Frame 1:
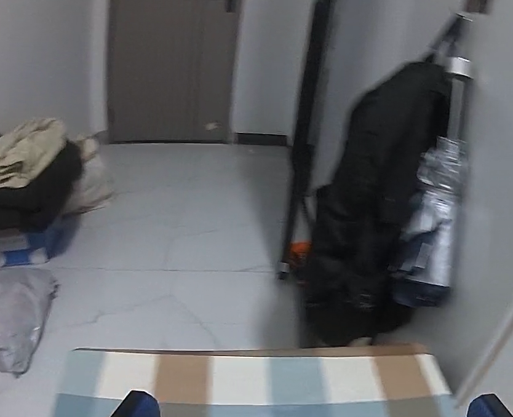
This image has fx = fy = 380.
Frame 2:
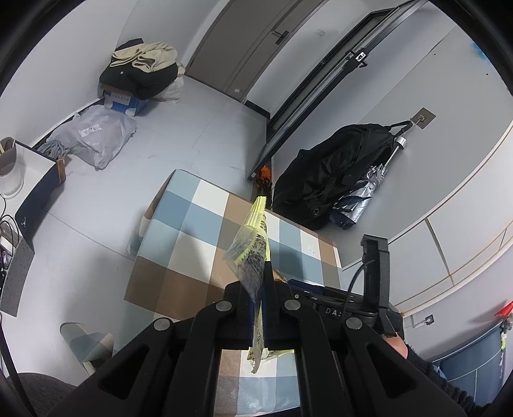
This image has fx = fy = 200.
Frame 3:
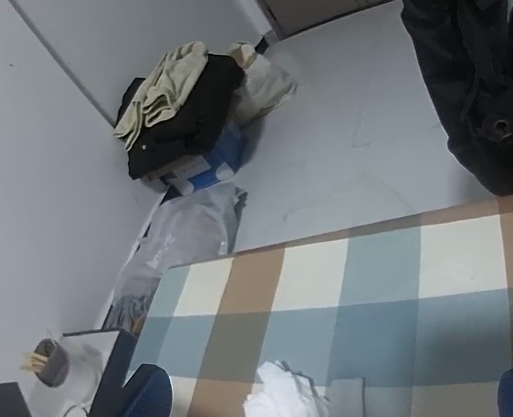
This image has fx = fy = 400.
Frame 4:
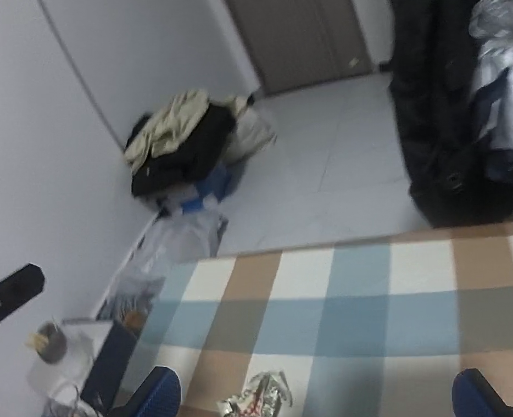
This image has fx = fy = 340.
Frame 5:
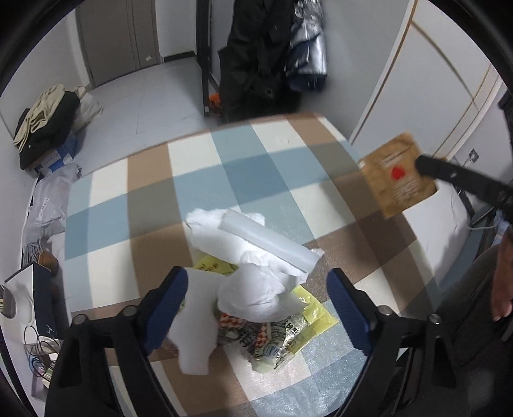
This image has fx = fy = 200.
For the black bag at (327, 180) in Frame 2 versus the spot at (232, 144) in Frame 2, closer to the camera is the black bag at (327, 180) in Frame 2.
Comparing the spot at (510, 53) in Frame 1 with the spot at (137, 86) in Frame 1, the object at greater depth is the spot at (137, 86) in Frame 1.
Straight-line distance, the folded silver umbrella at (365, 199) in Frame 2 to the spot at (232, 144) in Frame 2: 112 cm.
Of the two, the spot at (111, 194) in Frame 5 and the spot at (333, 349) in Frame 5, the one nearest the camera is the spot at (333, 349) in Frame 5.
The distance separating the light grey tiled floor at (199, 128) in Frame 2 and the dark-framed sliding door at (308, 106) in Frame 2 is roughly 79 cm.
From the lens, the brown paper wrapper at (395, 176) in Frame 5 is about 14 cm away.
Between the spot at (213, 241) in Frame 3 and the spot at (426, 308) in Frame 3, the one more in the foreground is the spot at (426, 308) in Frame 3.
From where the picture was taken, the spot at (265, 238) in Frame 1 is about 145 cm away.
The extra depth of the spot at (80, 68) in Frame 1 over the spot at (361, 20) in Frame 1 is 106 cm.
